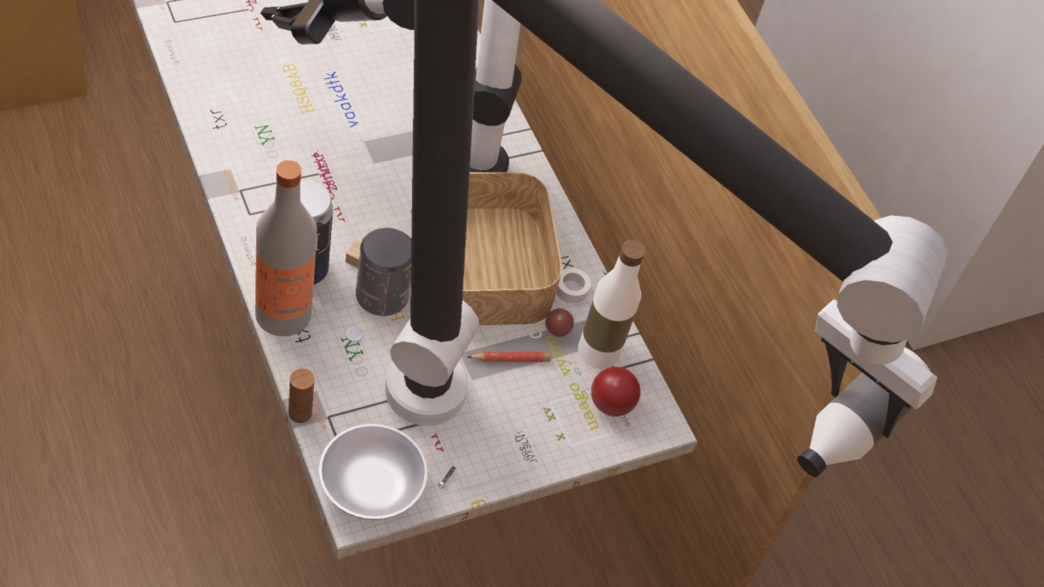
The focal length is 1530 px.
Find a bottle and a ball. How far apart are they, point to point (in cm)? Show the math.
Bottle: at (285, 258), depth ≈ 191.4 cm
Ball: at (615, 391), depth ≈ 200.7 cm
Offset in the image plane ≈ 45.4 cm
Depth offset = 200.7 - 191.4 = 9.3 cm
Total distance = sqrt(offset in the image plane^2 + depth offset^2) = sqrt(45.4^2 + 9.3^2) = 46.3 cm
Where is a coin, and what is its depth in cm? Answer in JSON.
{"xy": [354, 333], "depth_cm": 207.1}
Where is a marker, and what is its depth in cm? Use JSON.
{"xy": [512, 356], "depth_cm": 207.4}
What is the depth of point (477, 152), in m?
2.205
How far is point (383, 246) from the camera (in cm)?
202.9
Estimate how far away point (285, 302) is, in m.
1.992
